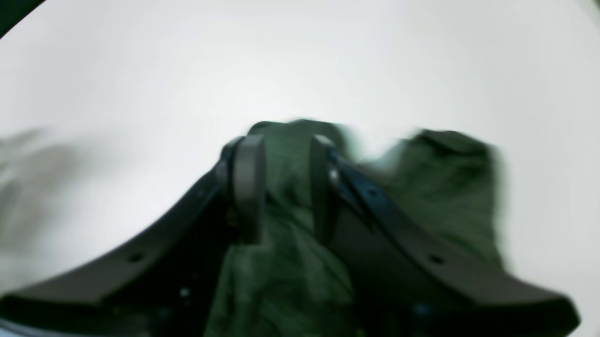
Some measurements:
Is the T-shirt seen at column 445, row 196 at less than 10 centimeters from the camera? Yes or no?
=> No.
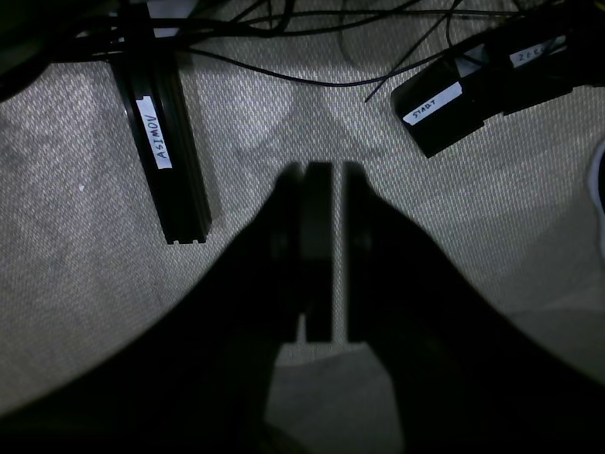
Is point column 348, row 134 at less than 73 centimeters from the camera? Yes or no?
=> Yes.
